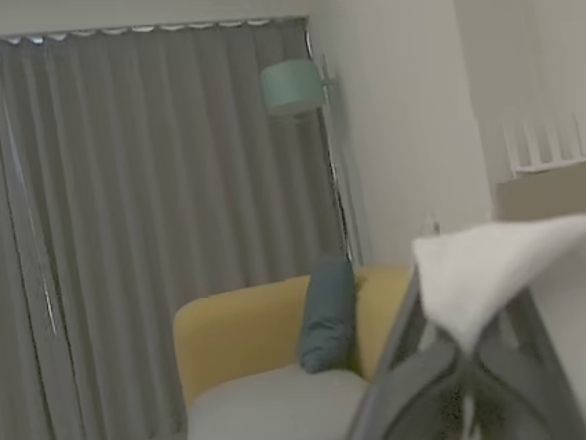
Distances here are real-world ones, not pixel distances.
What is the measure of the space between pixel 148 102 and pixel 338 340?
199.4 cm

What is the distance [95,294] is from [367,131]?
1.641 metres

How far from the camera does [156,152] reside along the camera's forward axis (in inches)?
151.27

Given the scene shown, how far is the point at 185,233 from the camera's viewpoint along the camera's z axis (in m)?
3.816

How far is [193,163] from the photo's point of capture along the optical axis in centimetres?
385.7

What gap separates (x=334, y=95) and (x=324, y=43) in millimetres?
290

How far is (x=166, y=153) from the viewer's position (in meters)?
3.846

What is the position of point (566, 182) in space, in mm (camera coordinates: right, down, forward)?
(640, -88, 1509)

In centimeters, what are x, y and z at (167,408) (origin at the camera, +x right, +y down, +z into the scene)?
(-61.9, 96.8, 371.6)

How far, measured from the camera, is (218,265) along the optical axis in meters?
3.822

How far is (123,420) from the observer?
3690 millimetres

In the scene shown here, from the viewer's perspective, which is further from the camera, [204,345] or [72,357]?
[72,357]

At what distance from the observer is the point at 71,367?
3681mm

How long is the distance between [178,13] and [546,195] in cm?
280.7

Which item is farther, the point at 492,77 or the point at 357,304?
the point at 357,304

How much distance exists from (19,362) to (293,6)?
234.2cm

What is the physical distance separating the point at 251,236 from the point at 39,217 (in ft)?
3.382

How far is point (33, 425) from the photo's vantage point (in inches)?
142.96

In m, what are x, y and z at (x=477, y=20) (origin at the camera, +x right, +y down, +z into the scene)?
(0.553, -0.614, 1.982)

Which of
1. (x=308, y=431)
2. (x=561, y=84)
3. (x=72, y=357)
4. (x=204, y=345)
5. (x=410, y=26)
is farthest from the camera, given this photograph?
(x=72, y=357)

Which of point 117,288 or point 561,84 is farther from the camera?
point 117,288

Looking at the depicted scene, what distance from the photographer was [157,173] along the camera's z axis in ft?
12.565

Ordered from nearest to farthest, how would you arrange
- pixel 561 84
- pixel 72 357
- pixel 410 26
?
pixel 561 84 < pixel 410 26 < pixel 72 357
